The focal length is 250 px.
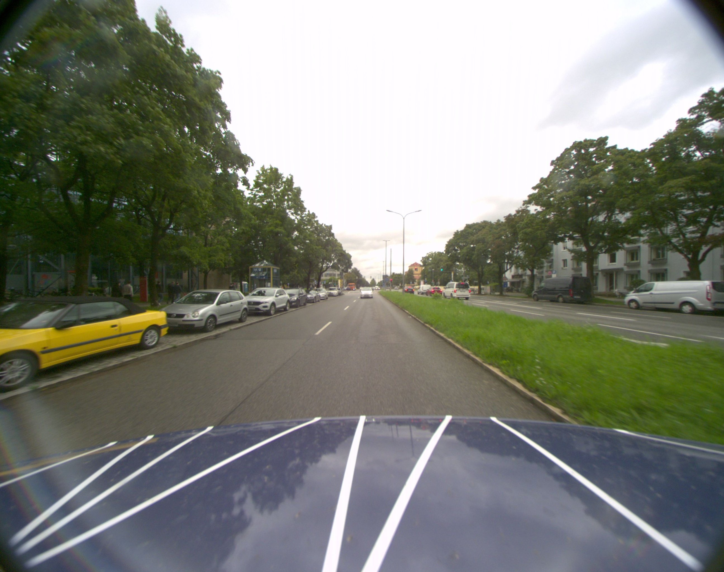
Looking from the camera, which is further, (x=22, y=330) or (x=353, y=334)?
(x=353, y=334)

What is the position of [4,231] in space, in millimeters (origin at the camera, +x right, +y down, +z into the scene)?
(-17902, -2828, 12663)

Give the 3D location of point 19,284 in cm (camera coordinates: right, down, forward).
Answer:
(-2671, -35, 1977)

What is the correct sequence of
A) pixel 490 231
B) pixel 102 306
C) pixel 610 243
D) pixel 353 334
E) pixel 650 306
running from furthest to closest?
1. pixel 490 231
2. pixel 610 243
3. pixel 650 306
4. pixel 353 334
5. pixel 102 306

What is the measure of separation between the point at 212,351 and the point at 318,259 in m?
32.9

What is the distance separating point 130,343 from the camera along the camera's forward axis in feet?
19.2

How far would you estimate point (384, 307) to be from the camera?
62.8ft

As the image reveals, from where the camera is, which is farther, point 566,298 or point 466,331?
point 566,298

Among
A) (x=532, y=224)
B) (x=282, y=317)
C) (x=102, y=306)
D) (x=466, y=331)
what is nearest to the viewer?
(x=102, y=306)

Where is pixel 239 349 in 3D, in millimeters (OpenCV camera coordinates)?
(-3423, 1675, 7033)

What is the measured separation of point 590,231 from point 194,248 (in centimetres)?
3521

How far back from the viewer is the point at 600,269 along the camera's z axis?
3352 cm

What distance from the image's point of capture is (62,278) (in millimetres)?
20221

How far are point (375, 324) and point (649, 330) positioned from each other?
32.1 feet

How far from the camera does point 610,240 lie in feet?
76.9

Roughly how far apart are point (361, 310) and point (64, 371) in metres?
13.4

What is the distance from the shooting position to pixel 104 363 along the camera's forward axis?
18.9 ft

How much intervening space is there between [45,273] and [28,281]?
3.37 m

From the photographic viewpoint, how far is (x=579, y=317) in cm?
1246

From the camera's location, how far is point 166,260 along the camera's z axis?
64.7 ft

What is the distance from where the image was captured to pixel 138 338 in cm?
601

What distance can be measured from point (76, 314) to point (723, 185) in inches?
1217

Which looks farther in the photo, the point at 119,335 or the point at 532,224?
the point at 532,224
